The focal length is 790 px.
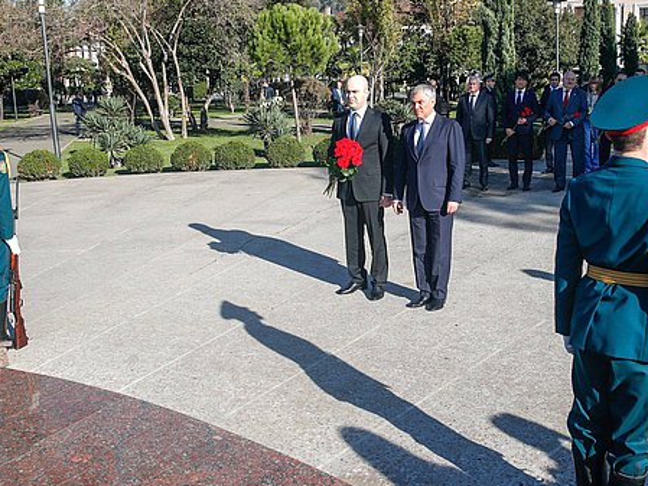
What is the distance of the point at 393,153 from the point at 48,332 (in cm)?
340

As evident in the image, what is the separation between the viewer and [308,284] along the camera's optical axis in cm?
792

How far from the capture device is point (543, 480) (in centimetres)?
394

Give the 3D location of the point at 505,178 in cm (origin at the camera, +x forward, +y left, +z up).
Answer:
(1384, -322, 115)

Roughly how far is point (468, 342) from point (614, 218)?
10.1 ft

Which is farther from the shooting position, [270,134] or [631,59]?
[631,59]

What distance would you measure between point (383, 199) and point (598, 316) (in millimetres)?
4209

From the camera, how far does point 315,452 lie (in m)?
4.44

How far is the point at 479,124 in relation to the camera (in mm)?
12286

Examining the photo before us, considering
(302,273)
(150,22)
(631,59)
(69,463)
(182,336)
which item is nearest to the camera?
(69,463)

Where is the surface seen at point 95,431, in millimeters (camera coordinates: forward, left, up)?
(4437, 1245, -1034)

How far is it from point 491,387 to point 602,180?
2.36 meters

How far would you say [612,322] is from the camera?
306cm

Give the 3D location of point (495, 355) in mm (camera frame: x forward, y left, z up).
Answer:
(5689, -1242, -814)

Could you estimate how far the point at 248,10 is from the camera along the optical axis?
1131 inches

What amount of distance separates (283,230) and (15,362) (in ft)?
15.8

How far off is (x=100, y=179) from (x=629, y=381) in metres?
14.8

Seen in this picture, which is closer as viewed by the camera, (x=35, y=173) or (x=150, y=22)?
(x=35, y=173)

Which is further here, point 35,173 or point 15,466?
point 35,173

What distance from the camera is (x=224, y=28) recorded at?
30.4 meters

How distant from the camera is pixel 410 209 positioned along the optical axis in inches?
271

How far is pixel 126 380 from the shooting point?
18.8 feet

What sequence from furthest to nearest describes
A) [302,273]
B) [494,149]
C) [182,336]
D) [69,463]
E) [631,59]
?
1. [631,59]
2. [494,149]
3. [302,273]
4. [182,336]
5. [69,463]
